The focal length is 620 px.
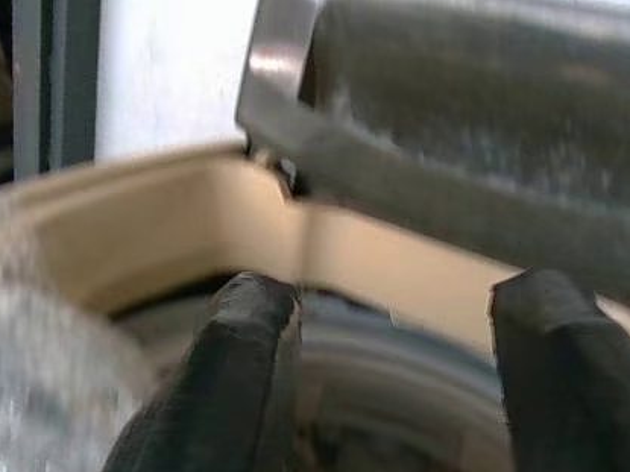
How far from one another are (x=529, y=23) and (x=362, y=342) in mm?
262

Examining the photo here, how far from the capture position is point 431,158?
45.0 cm

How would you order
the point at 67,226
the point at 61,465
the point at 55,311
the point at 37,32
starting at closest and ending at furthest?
the point at 61,465 < the point at 55,311 < the point at 67,226 < the point at 37,32

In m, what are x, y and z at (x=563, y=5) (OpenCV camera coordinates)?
(0.160, -0.148, 0.394)

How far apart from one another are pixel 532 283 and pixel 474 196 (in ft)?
1.128

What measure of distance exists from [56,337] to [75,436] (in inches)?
2.16

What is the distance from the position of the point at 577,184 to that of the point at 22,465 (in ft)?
1.160

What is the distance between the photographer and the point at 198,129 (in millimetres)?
774

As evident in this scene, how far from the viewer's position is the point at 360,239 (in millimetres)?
480

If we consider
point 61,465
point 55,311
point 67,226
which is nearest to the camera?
point 61,465

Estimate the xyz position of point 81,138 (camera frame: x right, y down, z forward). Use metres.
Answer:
(-0.309, -0.128, 0.845)

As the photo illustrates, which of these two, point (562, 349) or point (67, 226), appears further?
point (67, 226)

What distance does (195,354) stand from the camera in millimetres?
71

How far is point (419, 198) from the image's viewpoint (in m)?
0.445

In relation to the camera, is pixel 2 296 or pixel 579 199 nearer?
pixel 2 296

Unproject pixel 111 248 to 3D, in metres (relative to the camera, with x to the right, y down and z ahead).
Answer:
(-0.135, 0.008, 0.422)

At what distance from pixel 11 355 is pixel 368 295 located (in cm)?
31.7

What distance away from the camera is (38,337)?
0.219 metres

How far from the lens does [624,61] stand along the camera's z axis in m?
0.377

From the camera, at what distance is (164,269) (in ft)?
1.546

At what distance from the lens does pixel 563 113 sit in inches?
15.74

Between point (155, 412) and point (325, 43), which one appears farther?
point (325, 43)

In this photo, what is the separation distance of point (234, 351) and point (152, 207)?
0.395 metres
